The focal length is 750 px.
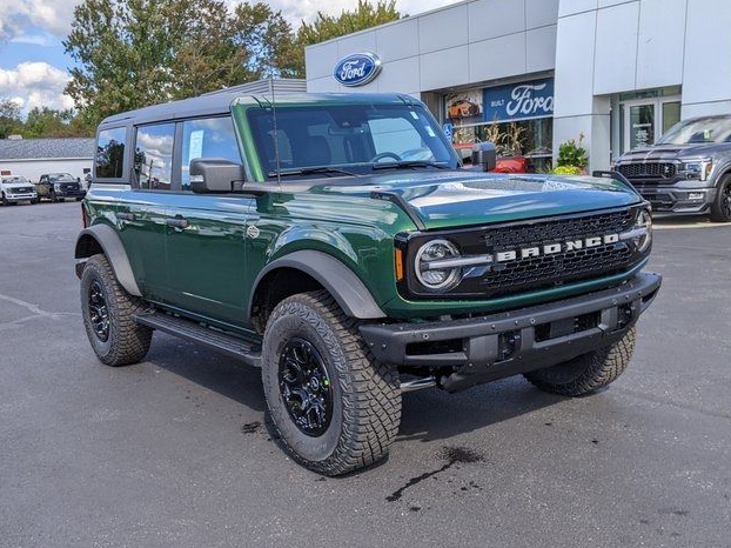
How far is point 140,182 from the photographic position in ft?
18.6

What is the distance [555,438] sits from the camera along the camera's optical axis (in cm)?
419

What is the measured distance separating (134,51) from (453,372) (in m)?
59.5

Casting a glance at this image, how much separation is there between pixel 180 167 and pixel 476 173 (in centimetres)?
203

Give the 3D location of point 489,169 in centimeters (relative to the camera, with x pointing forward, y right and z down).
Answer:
(557, 92, -77)

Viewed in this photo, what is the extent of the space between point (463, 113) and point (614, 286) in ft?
72.6

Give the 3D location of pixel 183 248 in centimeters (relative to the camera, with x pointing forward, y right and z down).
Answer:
(491, -119, -17)

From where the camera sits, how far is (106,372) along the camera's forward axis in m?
5.97

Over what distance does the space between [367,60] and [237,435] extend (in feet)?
77.8

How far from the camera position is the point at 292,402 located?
3965mm

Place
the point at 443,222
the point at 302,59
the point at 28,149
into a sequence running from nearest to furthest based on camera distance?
the point at 443,222 → the point at 302,59 → the point at 28,149

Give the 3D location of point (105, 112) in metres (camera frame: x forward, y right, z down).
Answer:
(55.95, -19.50, -12.10)

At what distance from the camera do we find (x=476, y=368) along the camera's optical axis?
3385mm

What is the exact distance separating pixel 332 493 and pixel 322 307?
0.90m

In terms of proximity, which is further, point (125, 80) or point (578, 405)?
point (125, 80)

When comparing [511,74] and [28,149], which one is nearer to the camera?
[511,74]

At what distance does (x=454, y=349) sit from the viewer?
3.40 meters

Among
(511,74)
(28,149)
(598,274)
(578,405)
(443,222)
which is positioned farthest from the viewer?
(28,149)

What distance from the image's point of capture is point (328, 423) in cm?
375

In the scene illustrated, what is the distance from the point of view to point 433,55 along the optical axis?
24.8m

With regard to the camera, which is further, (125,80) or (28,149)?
(28,149)

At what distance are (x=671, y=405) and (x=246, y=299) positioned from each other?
8.78 ft

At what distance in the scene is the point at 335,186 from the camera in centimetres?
416
